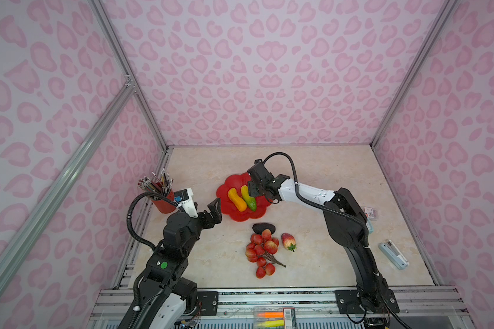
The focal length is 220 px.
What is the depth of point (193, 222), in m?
0.64
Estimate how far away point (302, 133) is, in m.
1.21
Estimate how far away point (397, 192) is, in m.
1.08
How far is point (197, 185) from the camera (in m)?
1.07
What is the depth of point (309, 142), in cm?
126.2
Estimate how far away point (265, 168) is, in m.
0.78
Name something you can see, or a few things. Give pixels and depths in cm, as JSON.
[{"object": "grey white stapler", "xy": [388, 247], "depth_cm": 84.8}, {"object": "small pink card", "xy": [369, 213], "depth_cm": 94.0}]
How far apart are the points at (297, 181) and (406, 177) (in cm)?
66.4
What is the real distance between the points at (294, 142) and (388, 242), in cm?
66.7
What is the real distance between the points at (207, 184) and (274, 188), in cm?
47.4
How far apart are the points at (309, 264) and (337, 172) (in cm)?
49.9
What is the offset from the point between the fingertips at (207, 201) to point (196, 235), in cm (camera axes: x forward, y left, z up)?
-12.9, 0.0, -7.6
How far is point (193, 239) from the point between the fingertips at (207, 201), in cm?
16.8
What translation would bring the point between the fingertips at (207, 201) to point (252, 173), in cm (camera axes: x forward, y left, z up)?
2.9, -15.3, 9.5
